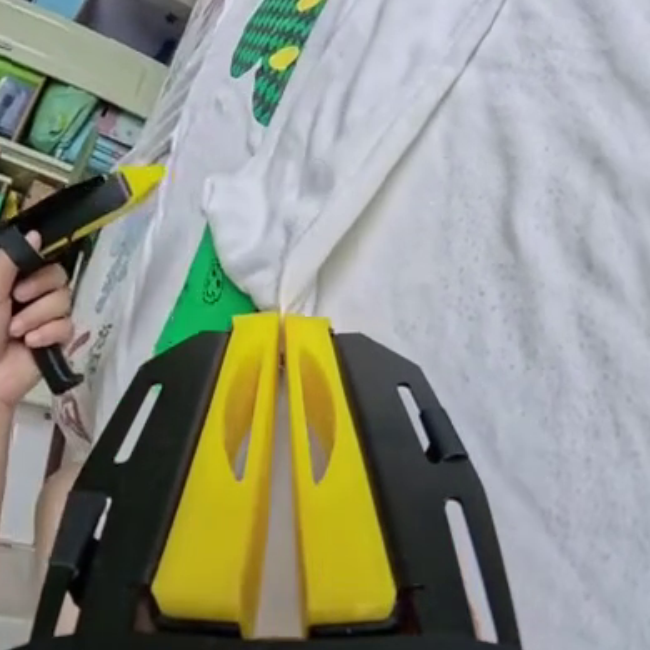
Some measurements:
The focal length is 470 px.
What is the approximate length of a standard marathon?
A standard marathon is approximately 42.2 kilometres long.
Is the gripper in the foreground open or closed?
Closed, pinching white fabric
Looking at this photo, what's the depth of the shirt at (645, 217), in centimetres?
14.0
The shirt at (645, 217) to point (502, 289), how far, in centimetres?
6.1
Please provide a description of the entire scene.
A black and yellow gripper in the foreground pinches a white piece of fabric with green designs, which lies on a pale, wrinkled surface. At the left, a hand holds another black and yellow device. Shelves filled with assorted items are visible in the upper left background.
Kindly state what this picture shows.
The picture shows a black and yellow gripper handling a white garment with green designs, while a hand at the left holds a similar device.
